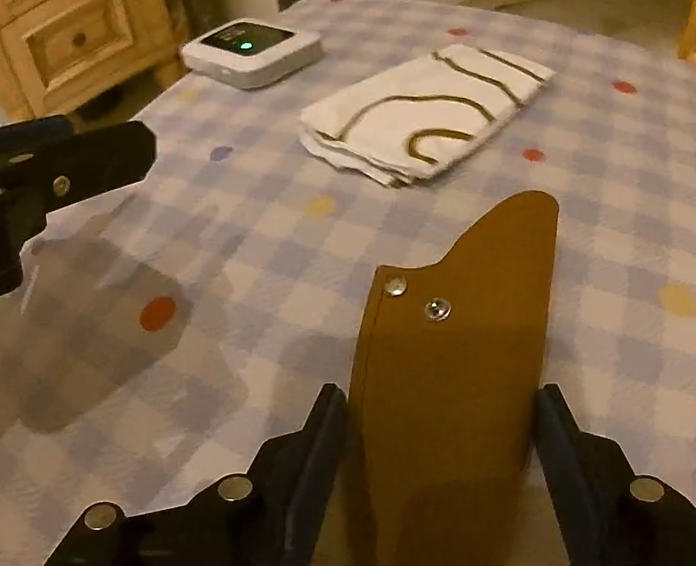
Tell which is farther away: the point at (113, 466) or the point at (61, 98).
The point at (61, 98) lies farther out.
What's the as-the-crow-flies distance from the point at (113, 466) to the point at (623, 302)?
Somewhere around 17.4 centimetres.
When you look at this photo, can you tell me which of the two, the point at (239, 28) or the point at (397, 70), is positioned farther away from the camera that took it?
The point at (239, 28) is farther.
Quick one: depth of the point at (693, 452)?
Depth: 10.2 centimetres.
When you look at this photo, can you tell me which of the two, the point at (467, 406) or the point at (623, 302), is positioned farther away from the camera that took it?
The point at (623, 302), by depth.
